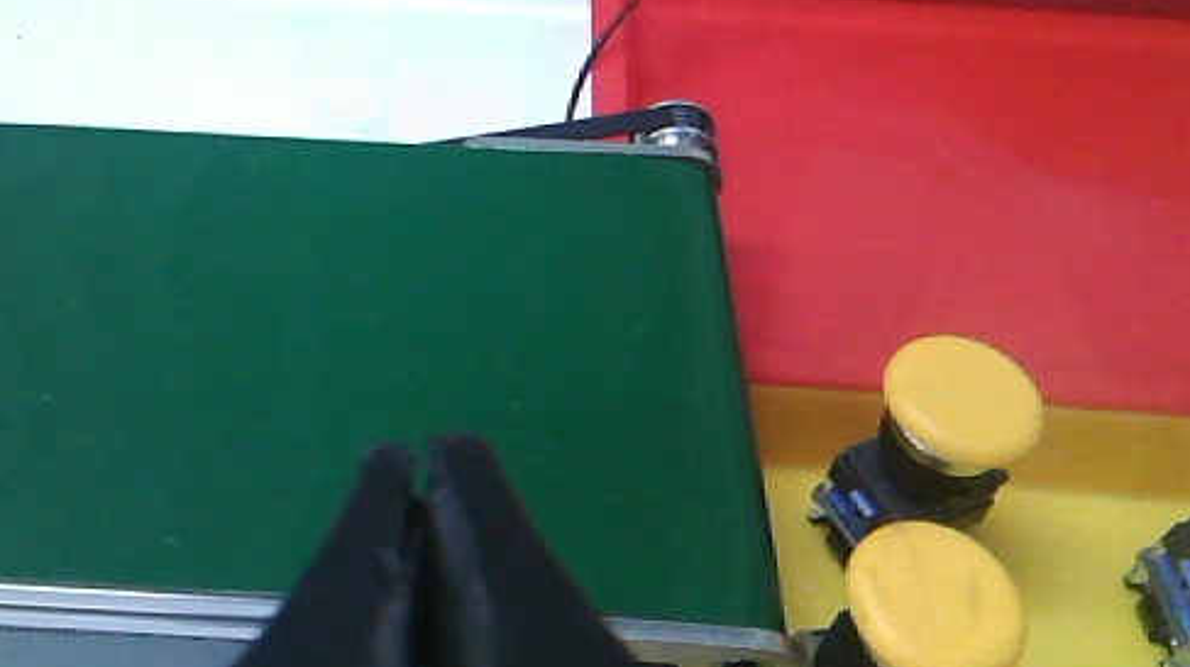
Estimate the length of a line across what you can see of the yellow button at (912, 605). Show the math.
True span ≈ 3.6 cm
Edge pixels: (851, 605), (1022, 605)
Apparent span = 1022 - 851 = 171 px
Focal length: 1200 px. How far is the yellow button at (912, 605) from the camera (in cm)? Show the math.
Distance from the camera = focal length * true span / apparent span = 1200 * 3.6 / 171 = 25.3 cm
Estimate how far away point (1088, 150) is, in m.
0.468
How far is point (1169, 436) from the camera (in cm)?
35.2
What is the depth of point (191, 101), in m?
0.489
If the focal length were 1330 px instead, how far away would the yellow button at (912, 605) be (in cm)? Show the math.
Distance from the camera = focal length * true span / apparent span = 1330 * 3.6 / 171 = 28.0 cm
